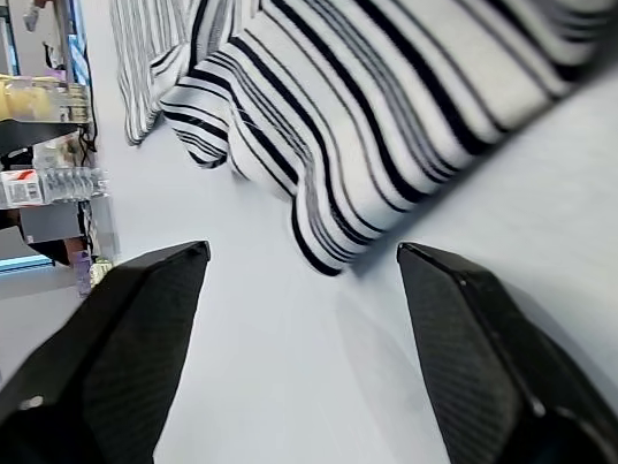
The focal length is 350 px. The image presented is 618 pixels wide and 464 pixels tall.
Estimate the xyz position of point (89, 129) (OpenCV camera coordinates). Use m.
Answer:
(-0.444, -0.207, 0.717)

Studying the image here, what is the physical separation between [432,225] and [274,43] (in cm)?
7.5

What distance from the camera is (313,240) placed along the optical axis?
0.118 metres

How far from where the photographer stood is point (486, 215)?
0.272 feet

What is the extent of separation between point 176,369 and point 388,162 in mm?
72

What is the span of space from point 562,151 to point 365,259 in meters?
0.062

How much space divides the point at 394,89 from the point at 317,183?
0.037m

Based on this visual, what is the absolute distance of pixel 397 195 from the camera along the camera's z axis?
0.301 feet

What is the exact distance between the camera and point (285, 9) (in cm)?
10.3

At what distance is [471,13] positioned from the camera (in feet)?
0.233

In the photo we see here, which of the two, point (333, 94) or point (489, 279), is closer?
point (489, 279)

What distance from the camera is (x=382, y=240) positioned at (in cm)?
10.9

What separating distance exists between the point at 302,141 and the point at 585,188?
76 mm

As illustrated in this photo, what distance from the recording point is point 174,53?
0.220m

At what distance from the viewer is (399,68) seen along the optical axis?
83mm

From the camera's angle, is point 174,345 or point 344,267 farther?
point 344,267

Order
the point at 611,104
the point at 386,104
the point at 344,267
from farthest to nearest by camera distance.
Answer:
the point at 344,267 > the point at 386,104 > the point at 611,104

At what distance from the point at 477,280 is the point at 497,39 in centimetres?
4.8

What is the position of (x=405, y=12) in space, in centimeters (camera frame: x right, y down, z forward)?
(2.2, -4.9, 7.9)

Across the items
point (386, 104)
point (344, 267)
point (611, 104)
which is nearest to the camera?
point (611, 104)

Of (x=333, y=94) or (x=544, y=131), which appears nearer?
(x=544, y=131)

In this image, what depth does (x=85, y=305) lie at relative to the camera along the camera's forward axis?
6.2cm

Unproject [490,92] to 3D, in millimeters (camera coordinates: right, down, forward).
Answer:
(38, -29, 73)
